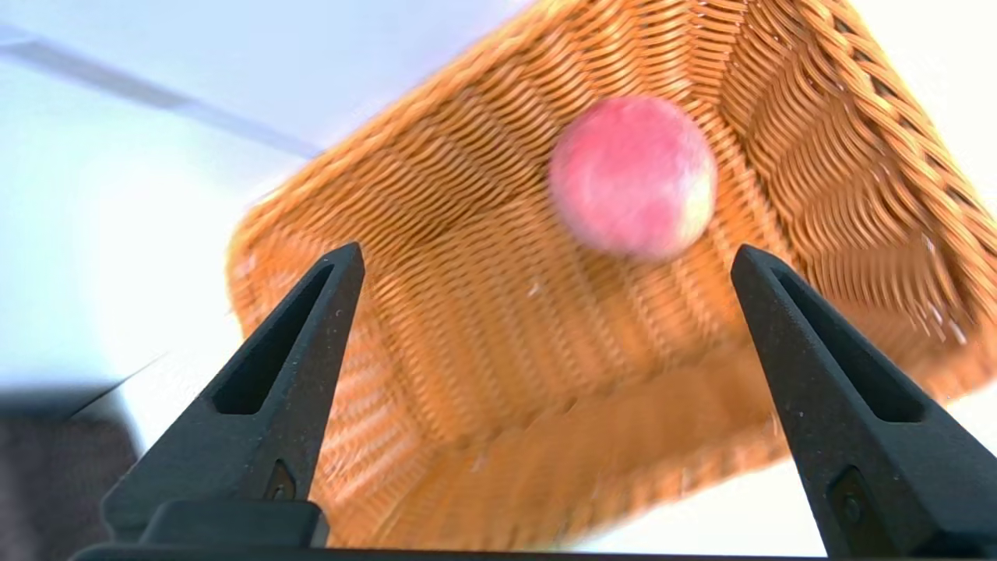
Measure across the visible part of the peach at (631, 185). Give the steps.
Actual size ≈ 7.0 cm
Endpoints: (618, 255), (648, 95)
Size in the image = √((648 − 618)² + (255 − 95)²) = 163 px
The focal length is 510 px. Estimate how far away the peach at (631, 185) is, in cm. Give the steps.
Depth = focal length × actual size ÷ size in the image = 510 × 7.0 ÷ 163 = 21.9 cm
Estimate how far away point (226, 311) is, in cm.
38.7
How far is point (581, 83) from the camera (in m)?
0.240
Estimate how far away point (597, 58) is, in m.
0.229
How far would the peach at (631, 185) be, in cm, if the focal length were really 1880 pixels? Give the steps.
Depth = focal length × actual size ÷ size in the image = 1880 × 7.0 ÷ 163 = 80.7 cm
